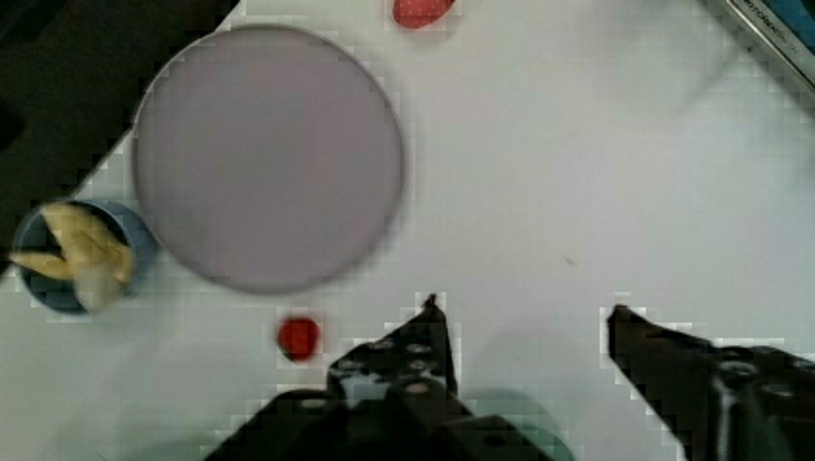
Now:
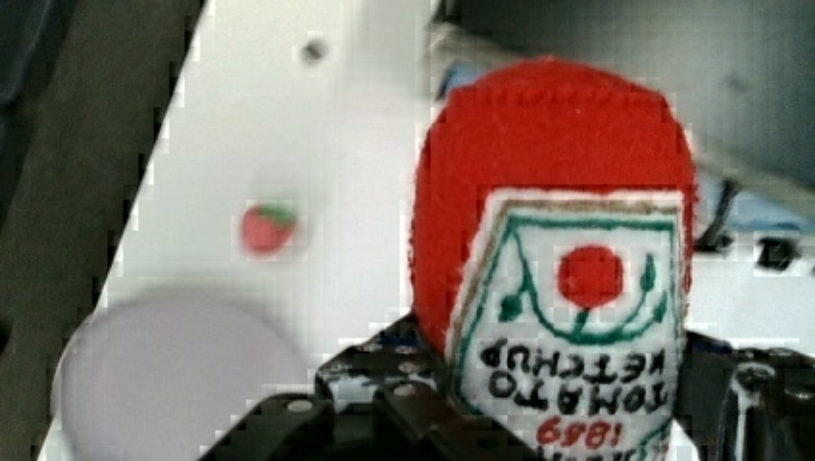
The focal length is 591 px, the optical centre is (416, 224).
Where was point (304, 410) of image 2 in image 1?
on the gripper
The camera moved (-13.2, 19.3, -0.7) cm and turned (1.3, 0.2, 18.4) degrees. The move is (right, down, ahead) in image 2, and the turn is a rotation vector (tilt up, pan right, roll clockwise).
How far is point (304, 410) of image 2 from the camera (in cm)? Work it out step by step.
Same point in image 1: it moves with the camera, so can't triangulate
Depth: about 10.1 cm
